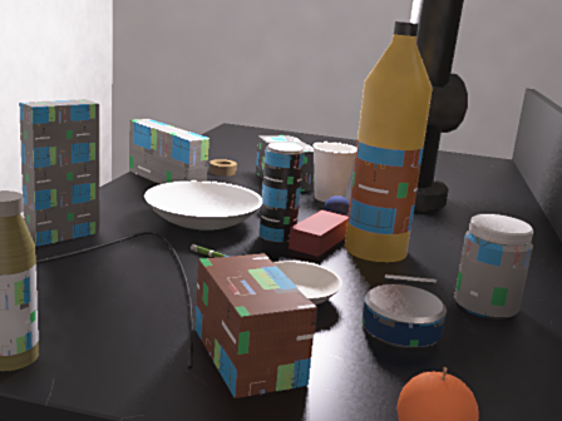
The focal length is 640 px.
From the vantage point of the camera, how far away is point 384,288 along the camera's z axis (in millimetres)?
688

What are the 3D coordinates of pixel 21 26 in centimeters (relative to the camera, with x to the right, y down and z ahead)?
(-54.4, -38.6, 133.7)

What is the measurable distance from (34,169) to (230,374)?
0.394 metres

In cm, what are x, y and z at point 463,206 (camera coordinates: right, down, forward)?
(33.0, -0.8, 114.5)

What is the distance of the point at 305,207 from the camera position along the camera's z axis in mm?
1058

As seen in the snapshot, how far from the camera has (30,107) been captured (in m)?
0.754

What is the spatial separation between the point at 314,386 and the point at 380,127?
36.9 centimetres

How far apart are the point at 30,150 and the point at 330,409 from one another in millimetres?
483

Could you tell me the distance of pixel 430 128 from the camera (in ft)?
3.515

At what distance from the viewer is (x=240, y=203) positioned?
0.989m

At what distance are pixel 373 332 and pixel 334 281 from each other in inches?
4.11

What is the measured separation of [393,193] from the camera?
32.48 inches

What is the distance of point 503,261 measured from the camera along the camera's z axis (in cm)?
69.0

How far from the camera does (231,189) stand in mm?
1011

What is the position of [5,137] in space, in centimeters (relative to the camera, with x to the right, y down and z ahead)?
(-57.8, -15.4, 134.1)

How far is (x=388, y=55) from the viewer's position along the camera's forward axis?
2.622 ft
